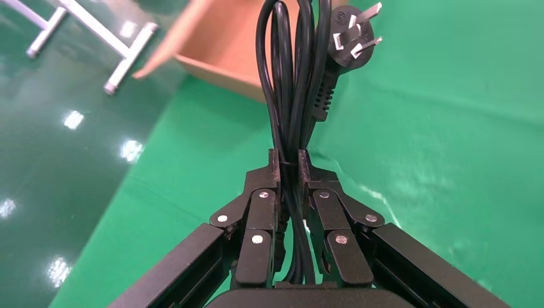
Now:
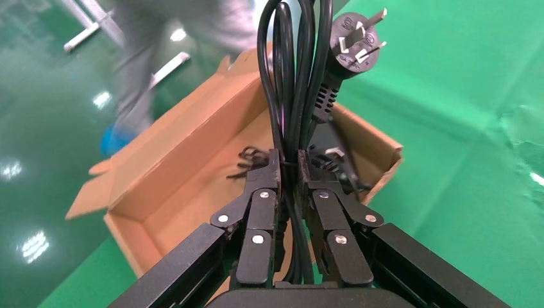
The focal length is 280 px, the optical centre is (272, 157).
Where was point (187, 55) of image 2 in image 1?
[155, 25]
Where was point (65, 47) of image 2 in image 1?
[29, 53]
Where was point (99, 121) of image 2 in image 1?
[91, 109]
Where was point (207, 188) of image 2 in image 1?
[237, 37]
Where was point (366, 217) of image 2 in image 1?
on the gripper
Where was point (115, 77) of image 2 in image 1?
[92, 66]
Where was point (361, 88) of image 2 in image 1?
out of view
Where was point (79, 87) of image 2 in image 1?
[59, 86]
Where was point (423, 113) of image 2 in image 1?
out of view
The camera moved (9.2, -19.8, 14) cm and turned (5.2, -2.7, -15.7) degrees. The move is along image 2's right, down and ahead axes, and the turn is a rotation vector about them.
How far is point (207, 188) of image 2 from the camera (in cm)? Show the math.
Same point in image 1: (237, 37)
Lens distortion: small
With the camera's turn undone = (237, 37) rotated by (-5.2, 2.7, 15.7) degrees = (280, 63)
Disparity in y = 63 - 188 = -125 px
Pixels from centre = 63 - 157 = -94 px
Depth = (focal length × move down - pixels from centre × move ahead) / disparity = (280 × (-19.8) - (-94) × 14) / (-125) = (-5544 - (-1316)) / (-125) = -4228 / (-125) = 33.8 cm
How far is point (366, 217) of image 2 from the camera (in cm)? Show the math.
Same point in image 1: it moves with the camera, so can't triangulate
Depth ≈ 10.9 cm
